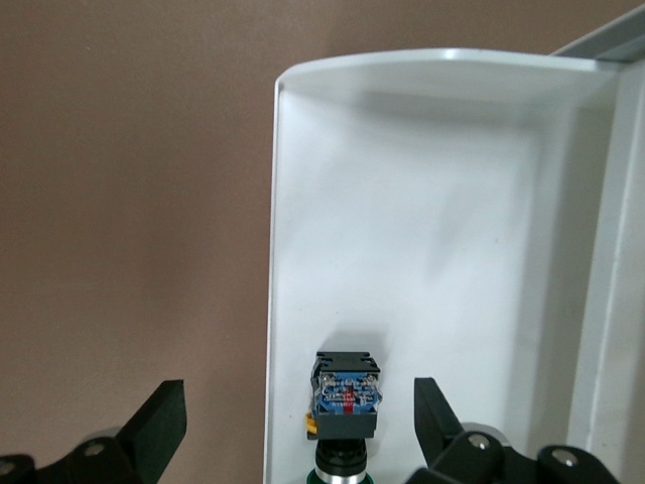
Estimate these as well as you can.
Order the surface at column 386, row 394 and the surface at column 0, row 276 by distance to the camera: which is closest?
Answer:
The surface at column 386, row 394
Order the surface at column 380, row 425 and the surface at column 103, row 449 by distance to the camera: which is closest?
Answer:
The surface at column 103, row 449
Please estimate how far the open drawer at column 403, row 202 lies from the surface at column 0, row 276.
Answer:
29.1cm
